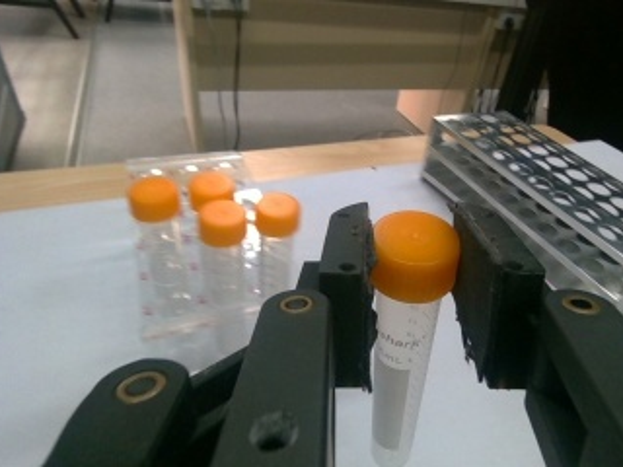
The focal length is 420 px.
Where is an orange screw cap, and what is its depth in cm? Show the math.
Location: (277, 209)
Edges: (277, 193), (277, 236)
Size in pixels = 236 - 193 = 43 px
Real size ~ 2.0 cm
Distance = focal length * real size / size in pixels = 420 * 2.0 / 43 = 19.5 cm
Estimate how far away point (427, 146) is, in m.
0.45
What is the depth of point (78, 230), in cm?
33.0
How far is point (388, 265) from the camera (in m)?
0.10
